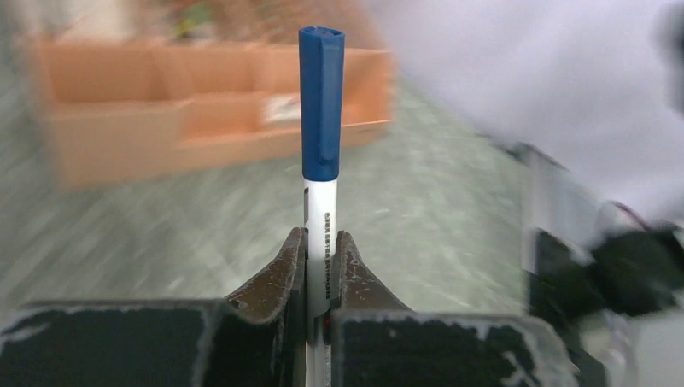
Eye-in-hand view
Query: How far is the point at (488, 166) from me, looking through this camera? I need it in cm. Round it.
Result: Somewhere near 56cm.
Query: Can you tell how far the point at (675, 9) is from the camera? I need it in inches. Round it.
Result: It's 18in away.
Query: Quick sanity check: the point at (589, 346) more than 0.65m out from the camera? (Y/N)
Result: N
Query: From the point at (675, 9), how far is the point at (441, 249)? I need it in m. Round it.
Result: Looks like 0.41m.
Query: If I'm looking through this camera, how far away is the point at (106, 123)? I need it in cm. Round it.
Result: About 24cm.
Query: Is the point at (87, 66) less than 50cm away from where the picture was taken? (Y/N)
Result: Y
